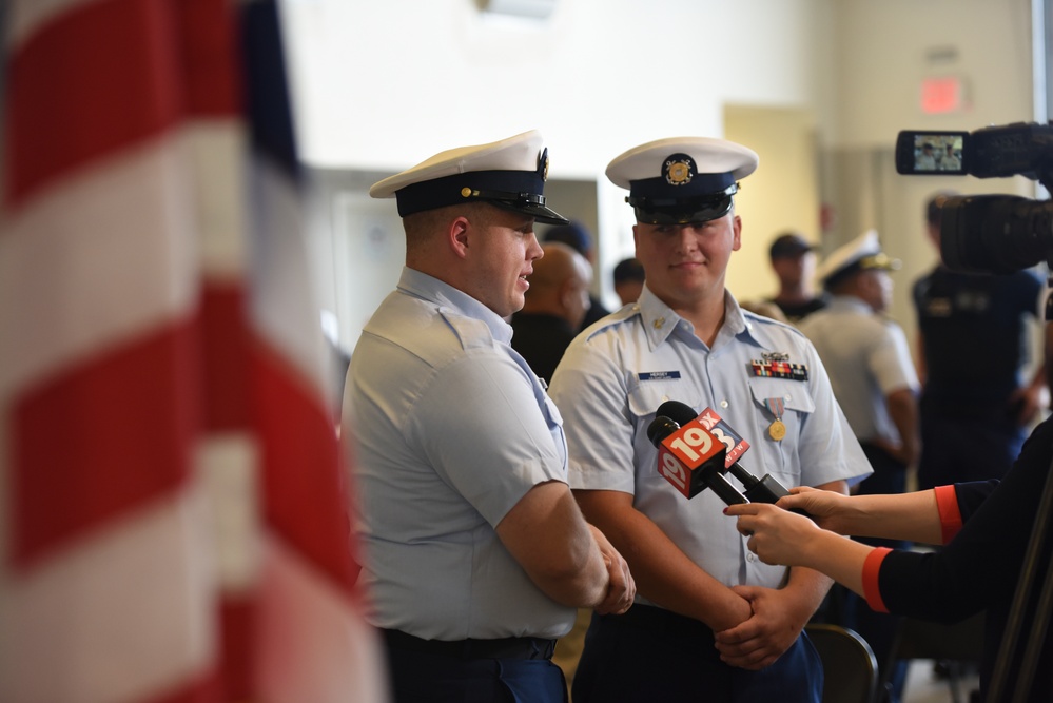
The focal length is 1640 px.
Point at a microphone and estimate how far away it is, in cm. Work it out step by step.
Location: (733, 450)
Endpoints: (666, 401), (778, 499)
Span in the image = √((778 - 666)² + (499 - 401)²) = 149 px
Real span ≈ 22.2 cm
Depth = focal length · real span / span in the image = 1640 · 22.2 / 149 = 244.3 cm
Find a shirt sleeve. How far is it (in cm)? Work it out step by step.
Location: (488, 431)
Endpoints: (450, 364), (524, 494)
Span in the image = √((524 - 450)² + (494 - 364)²) = 150 px
Real span ≈ 21.7 cm
Depth = focal length · real span / span in the image = 1640 · 21.7 / 150 = 237.3 cm
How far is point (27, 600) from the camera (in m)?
1.431
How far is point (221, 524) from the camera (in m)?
1.494
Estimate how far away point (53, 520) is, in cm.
143.2
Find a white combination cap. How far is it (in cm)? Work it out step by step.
Location: (476, 178)
Endpoints: (369, 189), (546, 174)
Span in the image = √((546 - 369)² + (189 - 174)²) = 178 px
Real span ≈ 27.8 cm
Depth = focal length · real span / span in the image = 1640 · 27.8 / 178 = 256.1 cm
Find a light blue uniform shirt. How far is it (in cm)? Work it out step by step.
Location: (449, 465)
Endpoints: (427, 275), (465, 636)
Span in the image = √((465 - 427)² + (636 - 275)²) = 363 px
Real span ≈ 53.6 cm
Depth = focal length · real span / span in the image = 1640 · 53.6 / 363 = 242.2 cm
